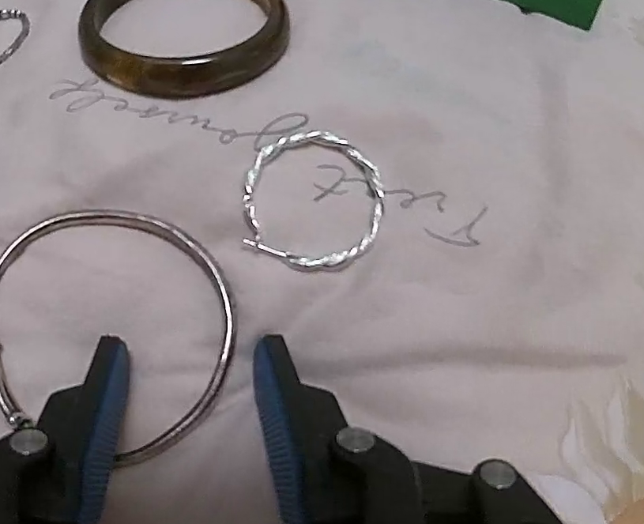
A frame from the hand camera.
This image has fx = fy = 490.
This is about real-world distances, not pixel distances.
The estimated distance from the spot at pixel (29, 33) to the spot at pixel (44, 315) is 11.9 centimeters.
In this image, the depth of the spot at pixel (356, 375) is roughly 10.7 centimeters.
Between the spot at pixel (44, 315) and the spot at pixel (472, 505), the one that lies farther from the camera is the spot at pixel (44, 315).
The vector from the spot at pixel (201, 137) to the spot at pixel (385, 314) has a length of 7.0 centimeters.
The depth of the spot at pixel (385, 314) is 11.3 centimeters.
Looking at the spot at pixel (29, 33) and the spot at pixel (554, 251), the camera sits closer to the spot at pixel (554, 251).
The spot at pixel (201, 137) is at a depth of 13.0 centimeters.
